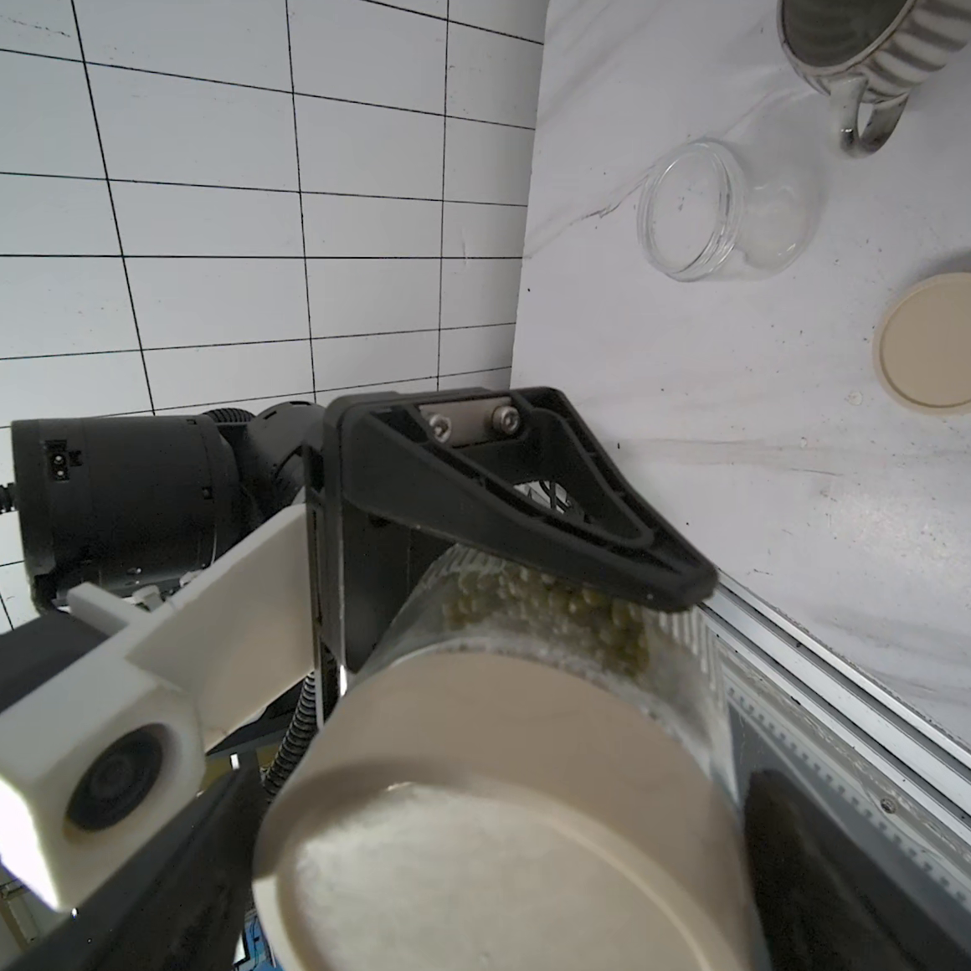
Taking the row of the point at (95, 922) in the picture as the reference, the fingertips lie above it.
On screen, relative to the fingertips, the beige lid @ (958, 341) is higher.
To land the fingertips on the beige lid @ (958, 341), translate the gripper 267 mm to the right, 7 mm up and 271 mm forward.
